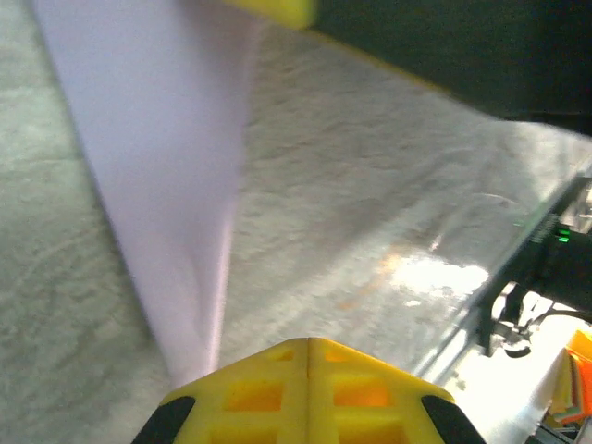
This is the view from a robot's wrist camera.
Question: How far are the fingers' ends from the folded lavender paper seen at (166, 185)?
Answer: Approximately 5.5 centimeters.

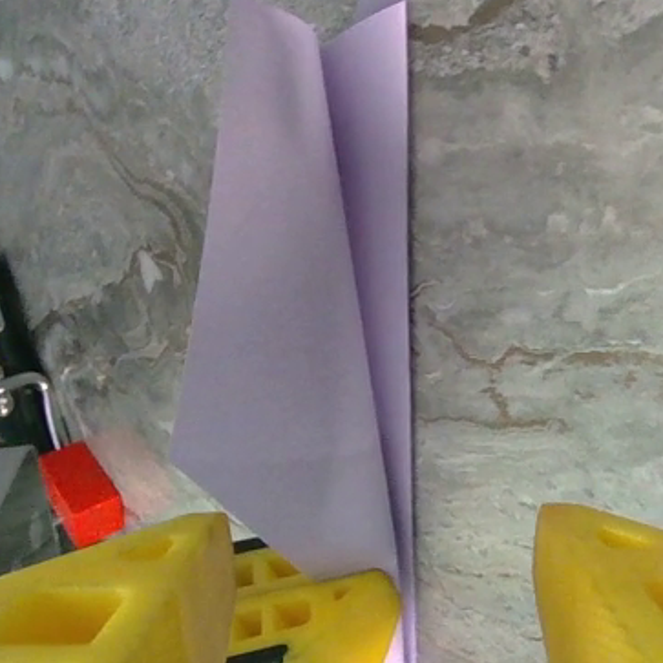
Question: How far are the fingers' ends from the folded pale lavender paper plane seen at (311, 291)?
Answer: Approximately 9.1 centimeters.

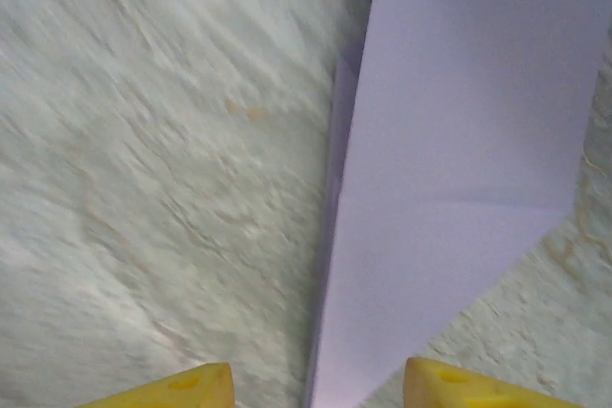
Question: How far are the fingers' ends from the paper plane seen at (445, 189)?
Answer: Approximately 8.2 centimeters.

